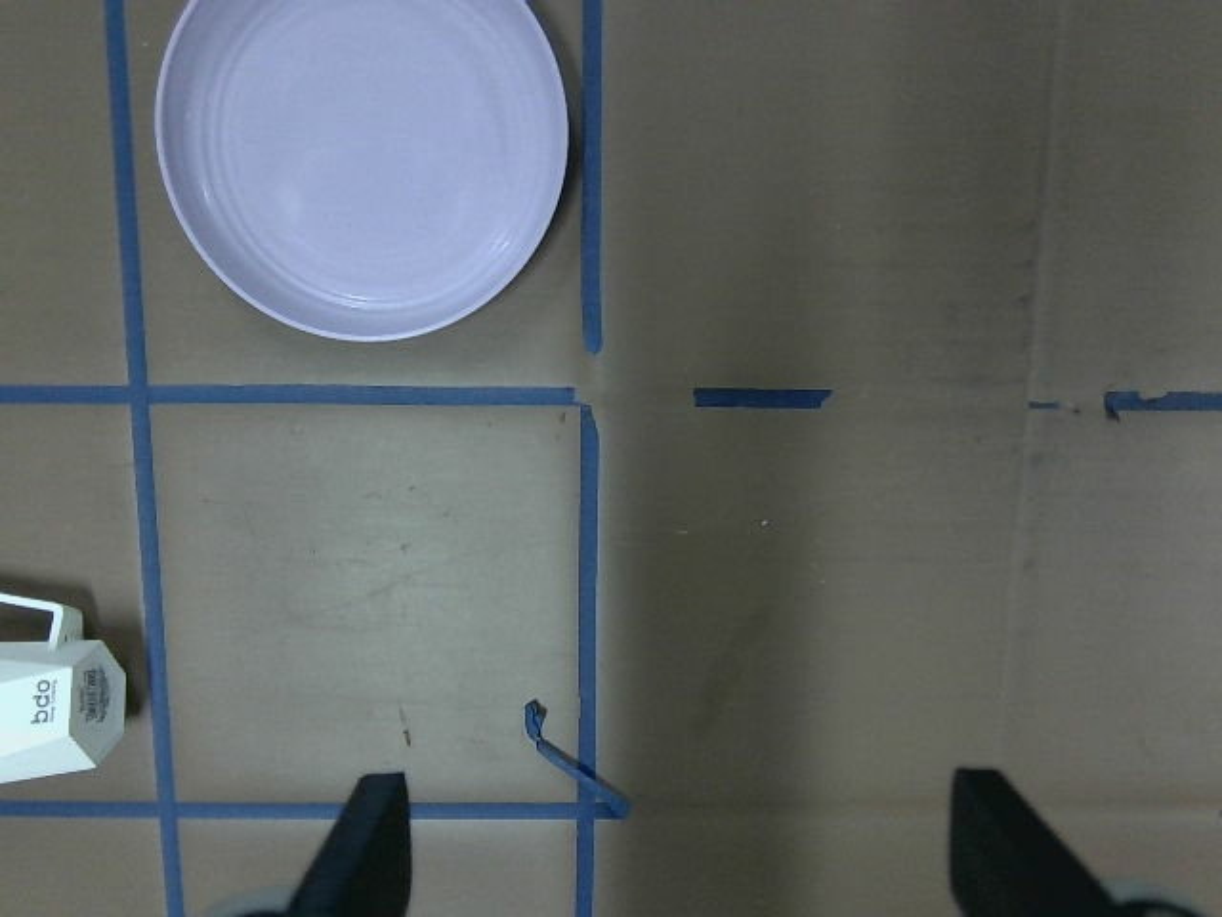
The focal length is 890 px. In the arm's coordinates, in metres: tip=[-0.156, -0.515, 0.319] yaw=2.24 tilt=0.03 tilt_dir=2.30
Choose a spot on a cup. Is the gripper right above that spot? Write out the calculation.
Cup: at (62, 686)
Where the gripper would land: (628, 501)
Error right in the image: about -0.283 m
Error up in the image: about -0.076 m
Image right, in the arm's axes = (cos(yaw), sin(yaw)) = (cos(2.24), sin(2.24)) = (-0.620, 0.784)
Image up, in the arm's axes = (-sin(yaw), cos(yaw)) = (-0.784, -0.620)
Move = error right * image right + error up * image up = -0.283 * (-0.620, 0.784) + (-0.076) * (-0.784, -0.620) = (0.235, -0.175) m
Target = tip + move = (-0.156, -0.515) + (0.235, -0.175) = (0.079, -0.690) m
Distance to move = sqrt(0.235^2 + (-0.175)^2) = 0.293 m
Lined up (within 0.02 m)? 0.293 >= 0.02, so no
